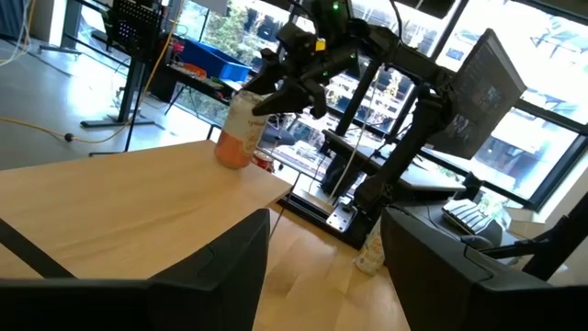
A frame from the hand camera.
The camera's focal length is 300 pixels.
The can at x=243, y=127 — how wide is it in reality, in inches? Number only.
2.4
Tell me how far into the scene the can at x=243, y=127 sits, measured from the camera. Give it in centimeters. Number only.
46.9
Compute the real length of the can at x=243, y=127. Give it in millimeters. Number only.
128
